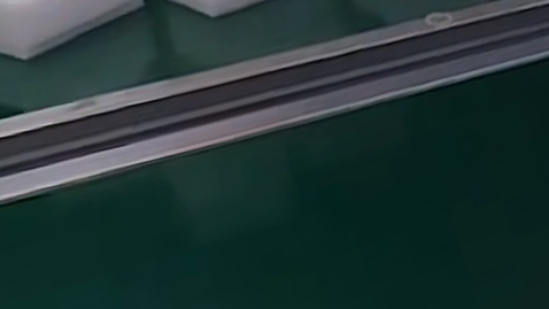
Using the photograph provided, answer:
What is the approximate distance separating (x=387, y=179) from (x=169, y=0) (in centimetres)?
64.8

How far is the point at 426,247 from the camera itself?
70.07 inches

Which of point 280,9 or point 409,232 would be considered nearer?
point 280,9

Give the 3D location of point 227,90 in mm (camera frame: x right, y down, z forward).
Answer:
(-53, -74, 1066)

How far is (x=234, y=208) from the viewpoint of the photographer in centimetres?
193.0

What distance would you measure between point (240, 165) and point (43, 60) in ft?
2.326

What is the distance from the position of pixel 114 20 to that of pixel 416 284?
871 millimetres

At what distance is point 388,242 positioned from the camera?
5.974 feet

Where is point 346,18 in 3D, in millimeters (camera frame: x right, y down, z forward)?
(103, -196, 1313)

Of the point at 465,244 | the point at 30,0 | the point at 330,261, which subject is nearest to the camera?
the point at 30,0

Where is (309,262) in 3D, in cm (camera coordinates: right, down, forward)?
(7.4, 22.3, 192.2)

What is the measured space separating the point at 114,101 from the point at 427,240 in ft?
3.057

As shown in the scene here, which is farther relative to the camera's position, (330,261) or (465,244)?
(330,261)

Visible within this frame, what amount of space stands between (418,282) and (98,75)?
825 mm

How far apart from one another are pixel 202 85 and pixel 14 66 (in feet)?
0.948

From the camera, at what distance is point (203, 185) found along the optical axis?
1.926m

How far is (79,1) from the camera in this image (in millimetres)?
1201

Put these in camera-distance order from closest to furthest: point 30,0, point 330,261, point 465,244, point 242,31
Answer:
point 30,0 → point 242,31 → point 465,244 → point 330,261

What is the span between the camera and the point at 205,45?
127.6cm

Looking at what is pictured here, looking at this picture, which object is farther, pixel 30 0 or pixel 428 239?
pixel 428 239

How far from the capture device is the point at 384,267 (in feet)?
6.060

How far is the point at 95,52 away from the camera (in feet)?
4.280

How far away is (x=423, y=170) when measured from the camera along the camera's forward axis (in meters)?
1.706
